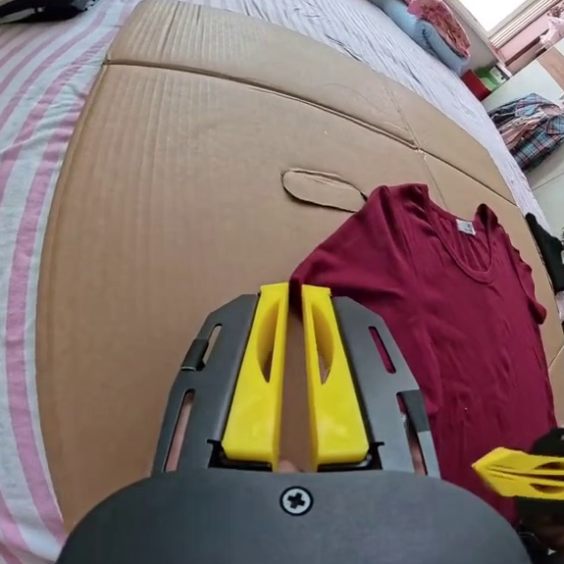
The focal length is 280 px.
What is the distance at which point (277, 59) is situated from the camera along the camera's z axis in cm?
41.0

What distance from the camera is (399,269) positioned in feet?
1.083

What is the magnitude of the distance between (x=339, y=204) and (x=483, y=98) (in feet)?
10.970

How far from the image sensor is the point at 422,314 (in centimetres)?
32.5

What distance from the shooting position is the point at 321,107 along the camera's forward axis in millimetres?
411

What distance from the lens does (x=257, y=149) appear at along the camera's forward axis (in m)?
0.309

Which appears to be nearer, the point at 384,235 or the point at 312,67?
the point at 384,235

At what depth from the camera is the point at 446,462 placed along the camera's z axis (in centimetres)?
26.9

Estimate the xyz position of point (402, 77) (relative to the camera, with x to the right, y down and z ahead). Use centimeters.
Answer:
(45.4, -77.8, 82.4)

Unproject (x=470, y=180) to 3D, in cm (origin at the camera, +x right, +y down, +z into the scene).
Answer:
(53.5, -29.1, 64.9)

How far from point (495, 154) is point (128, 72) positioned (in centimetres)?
168.3

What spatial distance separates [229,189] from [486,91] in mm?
3460

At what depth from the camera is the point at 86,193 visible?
0.204 metres

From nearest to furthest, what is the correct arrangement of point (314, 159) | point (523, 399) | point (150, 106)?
point (150, 106)
point (314, 159)
point (523, 399)

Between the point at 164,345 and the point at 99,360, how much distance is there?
51 millimetres

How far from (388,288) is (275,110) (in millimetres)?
291

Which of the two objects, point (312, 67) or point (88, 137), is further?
point (312, 67)

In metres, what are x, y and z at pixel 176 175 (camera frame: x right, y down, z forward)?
(-0.104, -0.105, 0.249)

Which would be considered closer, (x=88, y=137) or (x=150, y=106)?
(x=88, y=137)

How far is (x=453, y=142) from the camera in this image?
2.309 feet

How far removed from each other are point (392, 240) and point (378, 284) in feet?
0.258

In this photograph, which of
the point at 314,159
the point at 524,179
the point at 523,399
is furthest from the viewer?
the point at 524,179

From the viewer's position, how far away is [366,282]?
0.297 metres
